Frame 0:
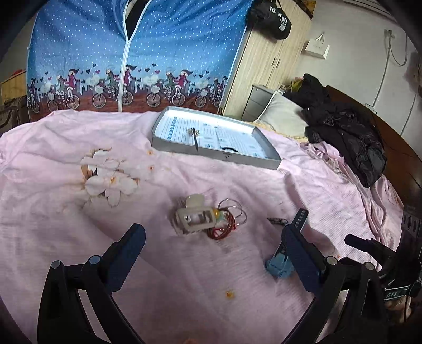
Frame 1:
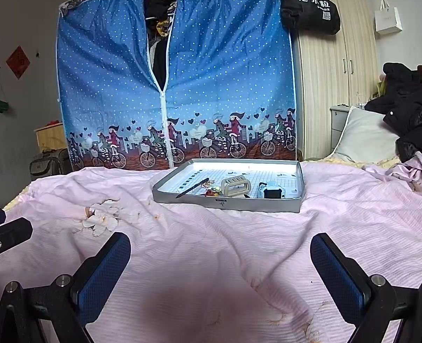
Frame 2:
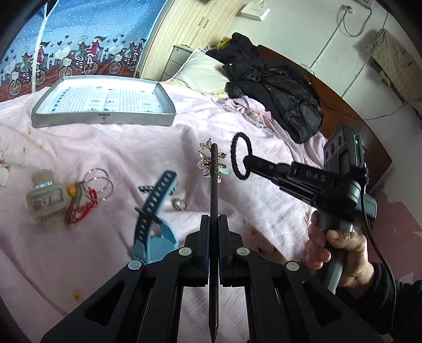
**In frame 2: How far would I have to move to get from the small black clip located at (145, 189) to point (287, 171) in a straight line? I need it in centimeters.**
19.0 centimetres

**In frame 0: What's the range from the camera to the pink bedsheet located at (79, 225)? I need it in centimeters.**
Roughly 15.7 centimetres from the viewpoint.

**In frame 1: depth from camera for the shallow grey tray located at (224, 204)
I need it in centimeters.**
About 44.6 centimetres from the camera.

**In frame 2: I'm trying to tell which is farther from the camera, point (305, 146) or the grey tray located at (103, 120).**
Point (305, 146) is further.

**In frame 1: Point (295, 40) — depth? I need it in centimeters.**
That's 108.4 centimetres.

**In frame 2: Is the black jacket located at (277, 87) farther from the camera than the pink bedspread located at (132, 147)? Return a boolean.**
True

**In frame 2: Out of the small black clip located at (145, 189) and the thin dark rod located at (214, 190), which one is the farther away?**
Farther: the small black clip

